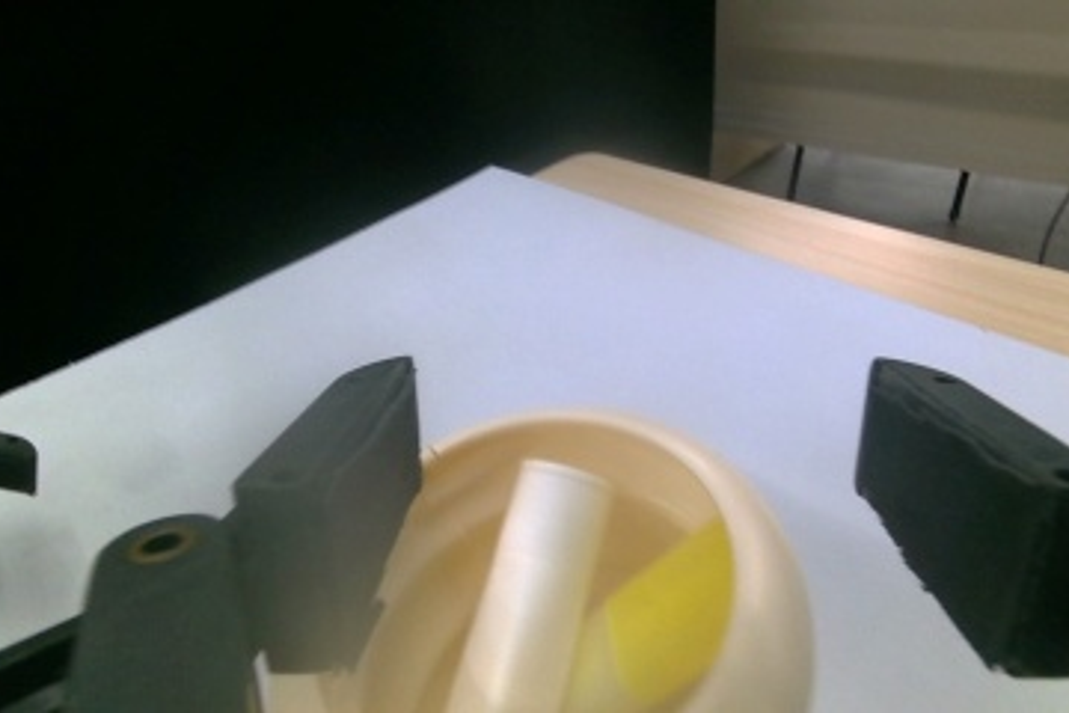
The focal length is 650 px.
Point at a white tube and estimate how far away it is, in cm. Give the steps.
Location: (533, 586)
Endpoints: (489, 584), (581, 609)
Size in the image = sqrt((581 - 489)^2 + (609 - 584)^2) = 95 px
Actual size ≈ 2.2 cm
Depth = focal length * actual size / size in the image = 650 * 2.2 / 95 = 15.1 cm
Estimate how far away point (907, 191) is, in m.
1.71
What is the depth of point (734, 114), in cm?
156.2
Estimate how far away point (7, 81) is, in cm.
55.5
